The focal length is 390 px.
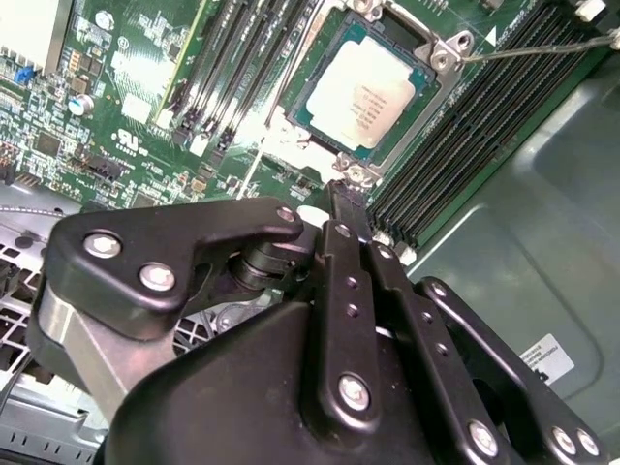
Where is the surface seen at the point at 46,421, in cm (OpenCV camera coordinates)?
(-14.5, 10.7, 21.0)

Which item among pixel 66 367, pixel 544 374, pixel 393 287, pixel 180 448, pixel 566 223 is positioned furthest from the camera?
pixel 566 223

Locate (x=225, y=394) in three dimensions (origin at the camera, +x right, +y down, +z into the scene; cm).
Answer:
(-1.3, 2.6, 6.1)

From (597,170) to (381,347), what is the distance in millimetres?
143

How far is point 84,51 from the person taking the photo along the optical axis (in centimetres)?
18.6

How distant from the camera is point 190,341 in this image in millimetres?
275

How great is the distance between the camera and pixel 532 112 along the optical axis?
7.78 inches

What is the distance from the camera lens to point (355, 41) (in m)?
0.176

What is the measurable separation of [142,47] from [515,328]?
215mm

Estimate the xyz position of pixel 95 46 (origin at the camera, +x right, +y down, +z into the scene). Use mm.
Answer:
(-104, -89, 185)

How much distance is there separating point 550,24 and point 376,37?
80 mm

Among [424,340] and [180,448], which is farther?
[424,340]

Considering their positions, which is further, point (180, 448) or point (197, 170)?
point (197, 170)

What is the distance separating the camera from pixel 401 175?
21.5 centimetres

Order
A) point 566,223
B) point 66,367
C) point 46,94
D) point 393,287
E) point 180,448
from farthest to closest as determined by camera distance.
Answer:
point 46,94, point 566,223, point 393,287, point 66,367, point 180,448

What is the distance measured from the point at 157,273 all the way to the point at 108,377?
0.020 meters

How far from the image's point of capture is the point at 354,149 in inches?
8.06

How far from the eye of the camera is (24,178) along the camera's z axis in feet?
0.728

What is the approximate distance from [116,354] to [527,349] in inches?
5.95

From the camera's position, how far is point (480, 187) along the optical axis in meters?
0.224

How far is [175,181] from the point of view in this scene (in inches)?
8.81

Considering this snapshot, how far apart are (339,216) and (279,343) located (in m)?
0.069

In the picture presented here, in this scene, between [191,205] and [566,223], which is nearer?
[191,205]
